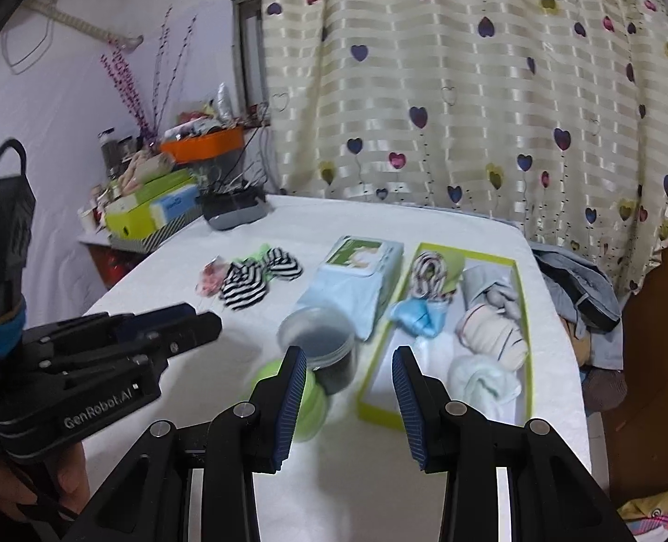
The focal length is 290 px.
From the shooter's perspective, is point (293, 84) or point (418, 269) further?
point (293, 84)

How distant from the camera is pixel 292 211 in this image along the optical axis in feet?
2.166

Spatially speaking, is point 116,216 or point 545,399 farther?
point 116,216

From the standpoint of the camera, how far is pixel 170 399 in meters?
0.257

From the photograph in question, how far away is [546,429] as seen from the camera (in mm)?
57

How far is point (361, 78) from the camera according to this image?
2.097 feet

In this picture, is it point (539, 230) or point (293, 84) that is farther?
point (539, 230)

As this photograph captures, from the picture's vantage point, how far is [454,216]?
0.580m

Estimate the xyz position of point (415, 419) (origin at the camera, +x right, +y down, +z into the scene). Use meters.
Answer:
(0.025, 0.046, 0.078)

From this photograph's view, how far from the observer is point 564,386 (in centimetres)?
21.6

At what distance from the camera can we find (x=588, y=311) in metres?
0.454

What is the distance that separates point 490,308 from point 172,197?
0.728 metres

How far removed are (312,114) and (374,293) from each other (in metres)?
0.626

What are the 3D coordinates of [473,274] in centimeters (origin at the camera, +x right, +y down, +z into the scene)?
(17.3, 0.3, 32.7)

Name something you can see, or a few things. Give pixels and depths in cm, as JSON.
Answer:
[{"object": "green-rimmed tray", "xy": [441, 364], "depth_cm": 24.7}]

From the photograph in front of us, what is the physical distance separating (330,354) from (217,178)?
87.0cm

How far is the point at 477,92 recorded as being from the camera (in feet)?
1.869

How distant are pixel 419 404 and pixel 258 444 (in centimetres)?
5.0
